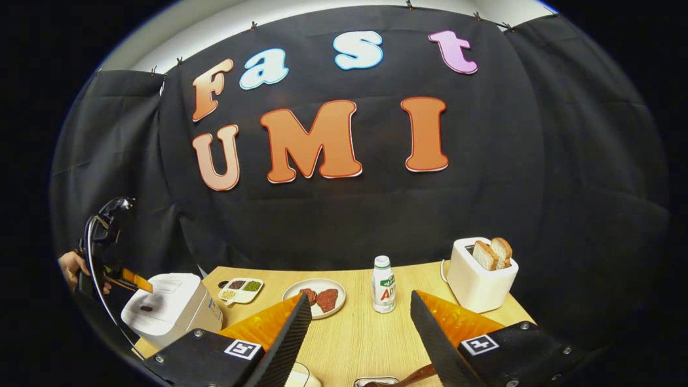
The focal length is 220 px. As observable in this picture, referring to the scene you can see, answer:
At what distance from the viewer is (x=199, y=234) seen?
101.7 centimetres

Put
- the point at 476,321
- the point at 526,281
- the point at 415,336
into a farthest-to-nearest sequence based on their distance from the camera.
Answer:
1. the point at 526,281
2. the point at 415,336
3. the point at 476,321

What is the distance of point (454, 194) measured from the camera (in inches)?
27.97

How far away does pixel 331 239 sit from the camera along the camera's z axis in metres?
0.837

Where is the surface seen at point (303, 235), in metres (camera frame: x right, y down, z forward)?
(-0.175, 0.199, 0.861)

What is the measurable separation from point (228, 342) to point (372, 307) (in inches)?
22.32

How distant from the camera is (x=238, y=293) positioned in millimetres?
630

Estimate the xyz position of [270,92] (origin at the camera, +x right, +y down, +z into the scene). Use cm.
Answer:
(-30.5, -47.2, 73.7)

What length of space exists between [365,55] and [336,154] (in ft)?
1.553

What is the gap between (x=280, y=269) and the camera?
93.2cm

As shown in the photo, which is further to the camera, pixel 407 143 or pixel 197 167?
pixel 197 167

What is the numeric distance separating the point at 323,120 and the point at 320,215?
41.1cm

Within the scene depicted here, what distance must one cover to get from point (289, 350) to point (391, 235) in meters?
0.743

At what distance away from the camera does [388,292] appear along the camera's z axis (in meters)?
0.466

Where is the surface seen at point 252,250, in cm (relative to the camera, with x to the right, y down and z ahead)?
(-45.8, 31.3, 93.9)

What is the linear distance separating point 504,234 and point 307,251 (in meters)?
0.869

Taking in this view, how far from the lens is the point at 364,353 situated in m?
0.346

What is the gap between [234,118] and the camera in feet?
2.579

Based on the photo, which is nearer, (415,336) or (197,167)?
(415,336)

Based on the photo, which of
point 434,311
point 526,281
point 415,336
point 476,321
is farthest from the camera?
point 526,281

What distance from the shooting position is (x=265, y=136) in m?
0.787

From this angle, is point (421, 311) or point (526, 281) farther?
point (526, 281)

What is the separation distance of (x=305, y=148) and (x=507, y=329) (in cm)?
79.1
